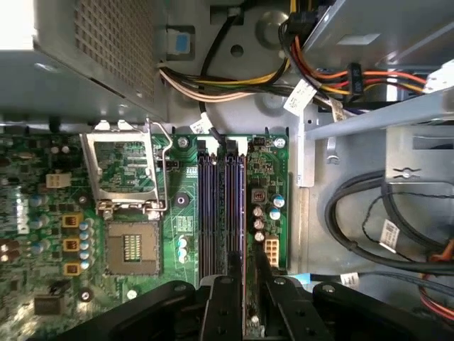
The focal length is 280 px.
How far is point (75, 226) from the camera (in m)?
0.205
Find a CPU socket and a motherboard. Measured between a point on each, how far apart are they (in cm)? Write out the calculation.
CPU socket: pixel (131, 244), depth: about 21.3 cm
Motherboard: pixel (42, 234), depth: about 21.3 cm
Difference in the image plane: about 7.0 cm
Depth difference = 21.3 - 21.3 = 0.0 cm
Straight-line distance = sqrt(difference in the image plane^2 + depth difference^2) = sqrt(7.0^2 + 0.0^2) = 7.0 cm
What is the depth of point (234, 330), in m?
0.076
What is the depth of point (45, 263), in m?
0.214
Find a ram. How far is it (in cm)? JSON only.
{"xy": [241, 211], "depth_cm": 20.2}
